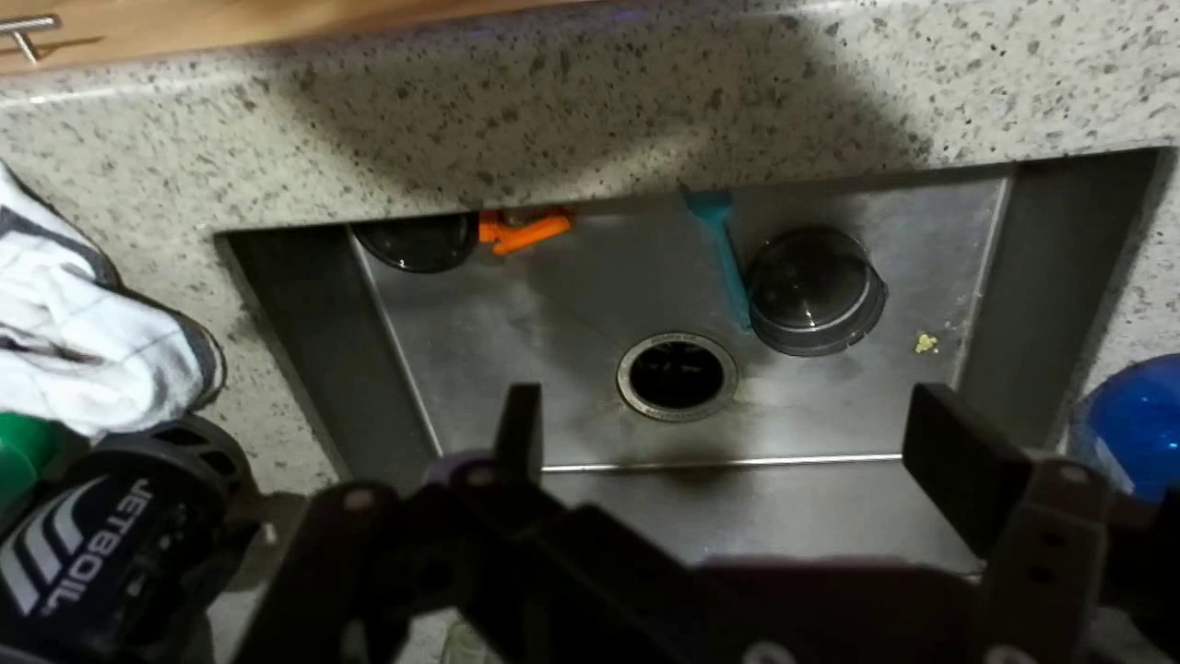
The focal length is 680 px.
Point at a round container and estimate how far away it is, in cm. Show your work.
Location: (811, 290)
Edge pixels: (748, 306), (879, 275)
Size in pixels = √((879 - 748)² + (306 - 275)²) = 135 px
Real size ≈ 10.5 cm
Depth = focal length · real size / size in pixels = 680 · 10.5 / 135 = 52.9 cm
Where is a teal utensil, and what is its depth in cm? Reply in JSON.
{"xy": [725, 258], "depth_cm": 55.8}
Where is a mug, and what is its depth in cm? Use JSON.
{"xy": [101, 544], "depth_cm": 39.6}
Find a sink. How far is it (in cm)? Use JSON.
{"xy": [516, 332], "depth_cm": 62.7}
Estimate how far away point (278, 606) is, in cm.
8.6
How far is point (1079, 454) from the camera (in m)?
0.441
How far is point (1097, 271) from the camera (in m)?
0.403
